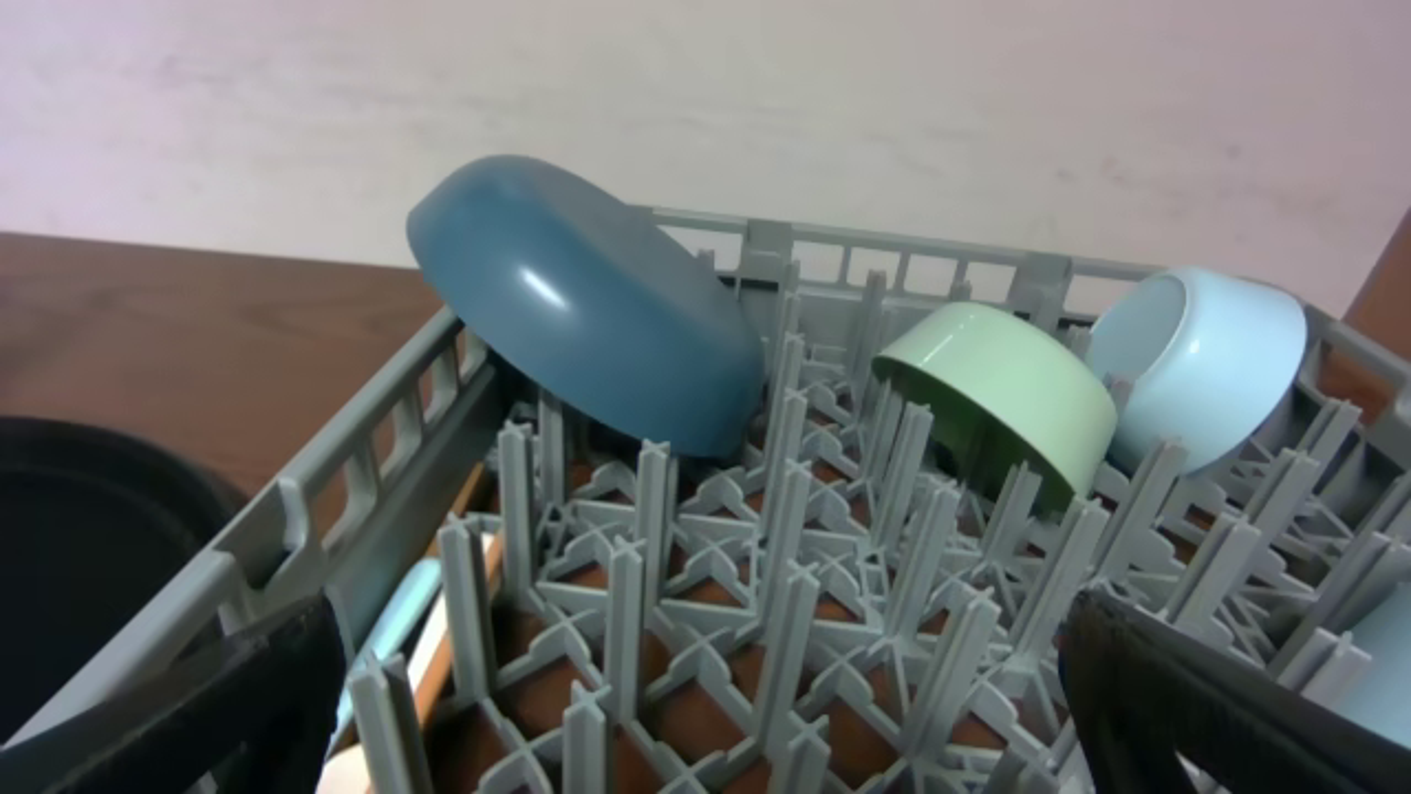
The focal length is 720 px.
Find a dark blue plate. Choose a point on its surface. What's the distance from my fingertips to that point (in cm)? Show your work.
Where the fingertips would meet: pixel (697, 656), depth: about 9.5 cm
Dark blue plate: pixel (587, 287), depth: about 28.3 cm
Forward = object depth - fingertip depth = 28.3 - 9.5 = 18.8 cm
Right of the fingertips: about -4.4 cm
Down from the fingertips: about -7.7 cm
Straight-line distance = sqrt(forward^2 + right^2 + down^2) = sqrt(18.8^2 + (-4.4)^2 + (-7.7)^2) = 20.8 cm
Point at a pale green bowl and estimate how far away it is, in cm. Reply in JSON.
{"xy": [1004, 398], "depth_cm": 29.5}
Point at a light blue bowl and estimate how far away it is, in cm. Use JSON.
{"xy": [1202, 351], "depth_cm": 33.9}
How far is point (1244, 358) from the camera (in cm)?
33.5
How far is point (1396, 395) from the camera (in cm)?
36.4
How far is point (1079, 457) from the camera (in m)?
0.298
